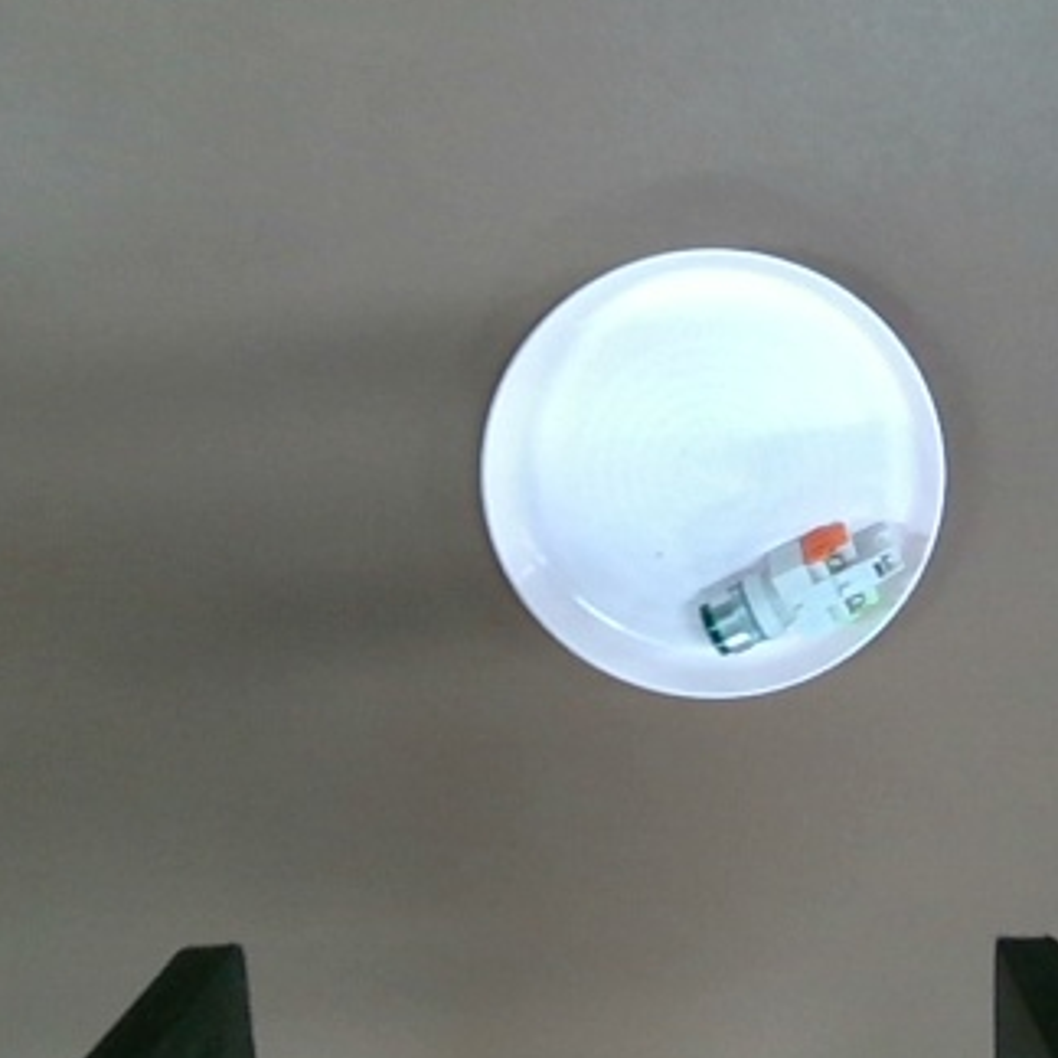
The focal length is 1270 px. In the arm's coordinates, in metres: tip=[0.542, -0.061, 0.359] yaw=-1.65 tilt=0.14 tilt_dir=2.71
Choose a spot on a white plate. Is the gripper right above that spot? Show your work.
White plate: pixel (710, 403)
Going straight down, the gripper lands at: (714, 431)
Offset right in the image ≈ -0.002 m
Offset up in the image ≈ 0.011 m
Image right, in the arm's axes = (cos(yaw), sin(yaw)) = (cos(-1.65), sin(-1.65)) = (-0.079, -0.997)
Image up, in the arm's axes = (-sin(yaw), cos(yaw)) = (0.997, -0.079)
Move = offset right * image right + offset up * image up = -0.002 * (-0.079, -0.997) + 0.011 * (0.997, -0.079) = (0.011, 0.001) m
New position = tip + move = (0.542, -0.061) + (0.011, 0.001) = (0.553, -0.060) m
Distance to move = sqrt(0.011^2 + 0.001^2) = 0.011 m
Lined up (within 0.02 m)? 0.011 < 0.02, so yes
